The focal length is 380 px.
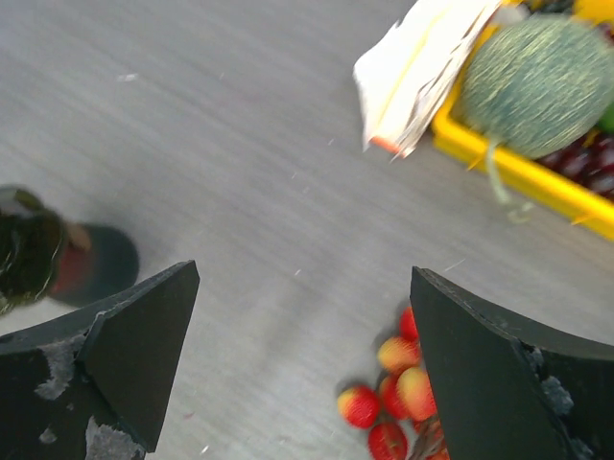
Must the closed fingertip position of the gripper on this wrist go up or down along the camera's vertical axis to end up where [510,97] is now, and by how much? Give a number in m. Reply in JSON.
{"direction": "up", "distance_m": 0.126}

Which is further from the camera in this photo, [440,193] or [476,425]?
[440,193]

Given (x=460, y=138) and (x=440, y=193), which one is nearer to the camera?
(x=460, y=138)

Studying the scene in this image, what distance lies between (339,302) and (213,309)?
13.0 cm

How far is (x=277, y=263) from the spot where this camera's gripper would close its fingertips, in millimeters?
251

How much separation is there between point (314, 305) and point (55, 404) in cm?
32.9

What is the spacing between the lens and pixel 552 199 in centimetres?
38.7

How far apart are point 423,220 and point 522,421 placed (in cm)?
35.0

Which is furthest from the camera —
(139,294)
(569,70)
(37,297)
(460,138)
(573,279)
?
(573,279)

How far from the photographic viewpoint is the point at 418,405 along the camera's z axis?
0.30 meters

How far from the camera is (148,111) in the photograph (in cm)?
43.5

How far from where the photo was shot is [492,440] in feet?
0.27

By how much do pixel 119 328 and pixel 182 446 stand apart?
1.104 feet

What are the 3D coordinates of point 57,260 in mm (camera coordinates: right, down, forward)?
(-182, 22, 269)

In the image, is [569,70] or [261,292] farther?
[261,292]

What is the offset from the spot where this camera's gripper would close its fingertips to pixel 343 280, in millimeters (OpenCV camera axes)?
(40, 35, 245)

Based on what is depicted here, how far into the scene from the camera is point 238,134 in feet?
1.41

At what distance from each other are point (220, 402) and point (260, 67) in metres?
0.38

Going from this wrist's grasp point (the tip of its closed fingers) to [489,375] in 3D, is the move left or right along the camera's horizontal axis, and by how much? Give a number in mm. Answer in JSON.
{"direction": "right", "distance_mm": 44}

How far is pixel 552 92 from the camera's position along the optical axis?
0.29 metres

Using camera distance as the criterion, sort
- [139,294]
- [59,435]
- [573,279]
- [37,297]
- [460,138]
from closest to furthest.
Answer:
[59,435] → [139,294] → [37,297] → [460,138] → [573,279]

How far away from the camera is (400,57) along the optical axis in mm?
344

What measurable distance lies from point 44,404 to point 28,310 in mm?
408

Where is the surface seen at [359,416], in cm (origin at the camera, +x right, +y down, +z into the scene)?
(4.6, 16.8, 33.6)

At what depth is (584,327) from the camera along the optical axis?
1.264 feet

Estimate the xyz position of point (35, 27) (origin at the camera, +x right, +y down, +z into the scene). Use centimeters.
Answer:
(-33.7, -24.9, 45.9)

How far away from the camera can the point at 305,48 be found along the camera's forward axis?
45.4 centimetres
